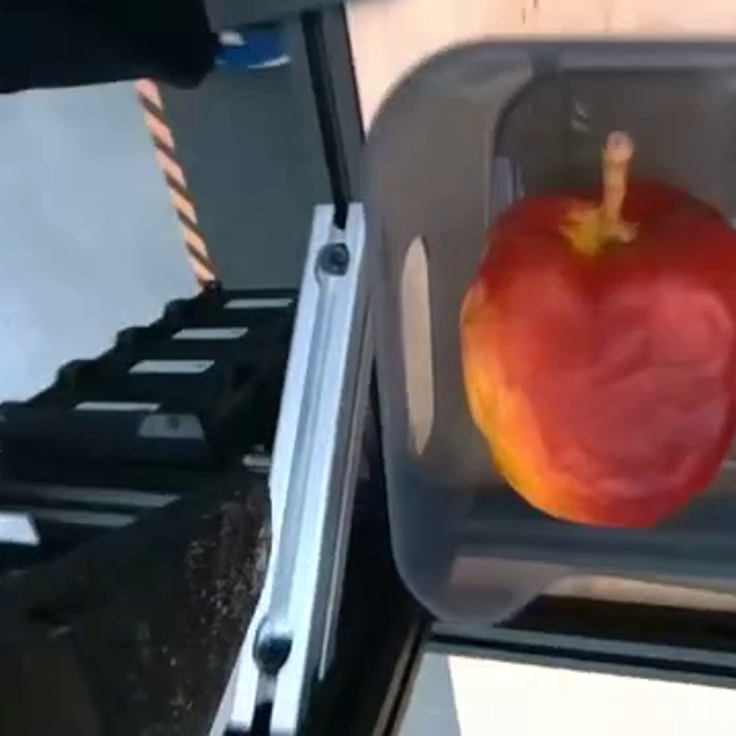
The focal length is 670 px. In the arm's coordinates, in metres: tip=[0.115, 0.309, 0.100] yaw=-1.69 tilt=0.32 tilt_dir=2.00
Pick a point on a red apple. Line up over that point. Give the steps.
Red apple: pixel (614, 354)
Spot straight below the gripper: (549, 377)
Offset right in the image ≈ 0.012 m
Offset up in the image ≈ 0.007 m
Image right, in the arm's axes = (cos(yaw), sin(yaw)) = (cos(-1.69), sin(-1.69)) = (-0.119, -0.993)
Image up, in the arm's axes = (-sin(yaw), cos(yaw)) = (0.993, -0.119)
Move = offset right × image right + offset up × image up = 0.012 × (-0.119, -0.993) + 0.007 × (0.993, -0.119) = (0.006, -0.013) m
Target = tip + move = (0.115, 0.309) + (0.006, -0.013) = (0.121, 0.296) m
Length of the move = √(0.006² + (-0.013)²) = 0.014 m
Lined up before moving (within 0.02 m)? 0.014 < 0.02, so yes
